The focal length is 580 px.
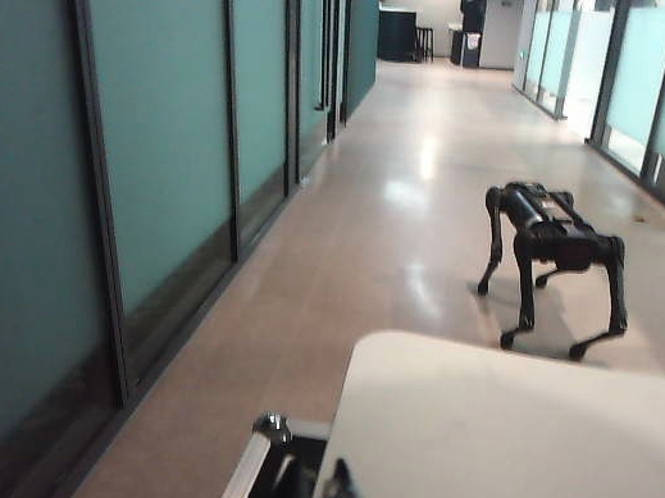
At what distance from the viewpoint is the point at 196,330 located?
6.479ft

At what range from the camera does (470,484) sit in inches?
16.69

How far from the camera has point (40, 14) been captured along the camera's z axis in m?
1.061

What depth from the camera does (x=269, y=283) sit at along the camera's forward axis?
7.603 ft

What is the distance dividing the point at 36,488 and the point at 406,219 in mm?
2189

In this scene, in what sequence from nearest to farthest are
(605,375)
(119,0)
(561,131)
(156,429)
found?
(605,375) → (119,0) → (156,429) → (561,131)

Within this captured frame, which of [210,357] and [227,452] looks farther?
[210,357]

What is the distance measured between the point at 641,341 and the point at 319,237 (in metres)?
1.453

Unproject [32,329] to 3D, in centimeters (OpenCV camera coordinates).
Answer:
(-56.4, 15.3, 114.8)

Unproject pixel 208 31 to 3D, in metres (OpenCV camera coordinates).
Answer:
(-0.387, -0.683, 1.860)

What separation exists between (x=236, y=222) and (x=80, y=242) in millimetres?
1081

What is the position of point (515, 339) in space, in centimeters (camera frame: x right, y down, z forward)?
(62.9, 31.3, 196.0)

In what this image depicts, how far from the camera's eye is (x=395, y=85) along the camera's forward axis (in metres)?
6.867

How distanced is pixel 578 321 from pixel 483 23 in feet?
18.106

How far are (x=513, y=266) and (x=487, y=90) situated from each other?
493.4 centimetres

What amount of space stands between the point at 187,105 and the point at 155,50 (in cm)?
25.2

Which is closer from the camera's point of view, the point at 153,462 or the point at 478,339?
the point at 153,462

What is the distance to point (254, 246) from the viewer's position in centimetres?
264.0

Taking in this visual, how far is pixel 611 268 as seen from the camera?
164.7 centimetres

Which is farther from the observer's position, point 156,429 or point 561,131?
point 561,131

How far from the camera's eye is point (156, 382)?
67.21 inches

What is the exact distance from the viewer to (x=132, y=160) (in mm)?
1476

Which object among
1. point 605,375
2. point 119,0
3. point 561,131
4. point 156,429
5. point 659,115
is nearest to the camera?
point 605,375
